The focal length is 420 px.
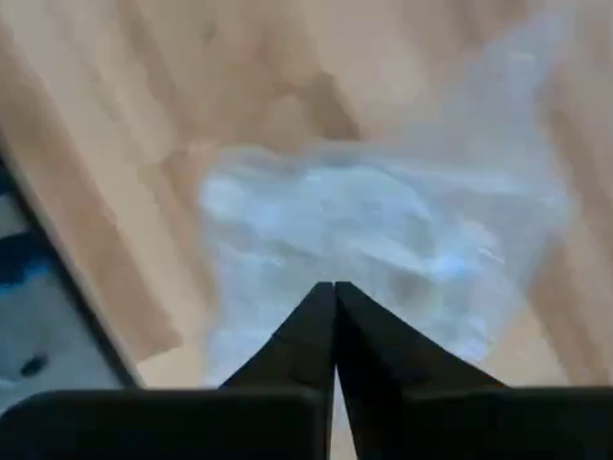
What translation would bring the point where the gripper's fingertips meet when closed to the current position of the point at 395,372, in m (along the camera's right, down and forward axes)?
(0.005, 0.002, -0.047)

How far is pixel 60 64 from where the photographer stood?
0.274 metres

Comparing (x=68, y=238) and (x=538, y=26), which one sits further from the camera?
(x=68, y=238)

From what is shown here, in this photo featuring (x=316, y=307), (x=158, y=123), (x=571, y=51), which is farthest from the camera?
(x=158, y=123)

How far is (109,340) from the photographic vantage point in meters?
0.309

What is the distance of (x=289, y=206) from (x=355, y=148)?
55mm

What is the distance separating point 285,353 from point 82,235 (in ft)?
0.918

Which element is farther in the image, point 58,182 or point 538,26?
point 58,182

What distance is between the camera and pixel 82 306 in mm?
307

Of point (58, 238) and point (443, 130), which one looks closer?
point (443, 130)

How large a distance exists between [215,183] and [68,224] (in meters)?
0.119

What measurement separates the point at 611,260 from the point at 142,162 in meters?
0.295

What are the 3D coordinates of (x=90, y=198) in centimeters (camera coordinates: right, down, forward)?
(-15.3, -2.2, 28.9)

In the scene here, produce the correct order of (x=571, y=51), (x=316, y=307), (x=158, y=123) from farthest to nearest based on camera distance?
(x=158, y=123) → (x=571, y=51) → (x=316, y=307)

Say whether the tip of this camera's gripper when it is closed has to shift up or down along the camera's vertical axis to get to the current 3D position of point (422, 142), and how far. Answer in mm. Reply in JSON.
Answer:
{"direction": "up", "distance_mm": 70}

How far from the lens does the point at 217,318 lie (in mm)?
290

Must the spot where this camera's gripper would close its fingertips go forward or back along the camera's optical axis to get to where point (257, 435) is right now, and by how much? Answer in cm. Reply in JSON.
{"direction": "back", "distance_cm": 7.5}

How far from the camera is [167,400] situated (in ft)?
0.110

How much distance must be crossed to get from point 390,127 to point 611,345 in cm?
18.6

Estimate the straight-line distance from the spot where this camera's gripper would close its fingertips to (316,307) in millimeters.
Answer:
24

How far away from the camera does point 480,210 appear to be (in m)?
0.246

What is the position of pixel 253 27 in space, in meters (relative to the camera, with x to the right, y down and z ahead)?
(-0.032, -0.122, 0.249)

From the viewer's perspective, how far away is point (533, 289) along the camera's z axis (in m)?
0.249

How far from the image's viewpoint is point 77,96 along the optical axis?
277 millimetres

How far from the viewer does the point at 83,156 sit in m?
0.284

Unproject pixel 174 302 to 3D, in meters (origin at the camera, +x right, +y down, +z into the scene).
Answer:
(-0.094, 0.051, 0.293)

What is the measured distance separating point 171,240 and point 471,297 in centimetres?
20.0
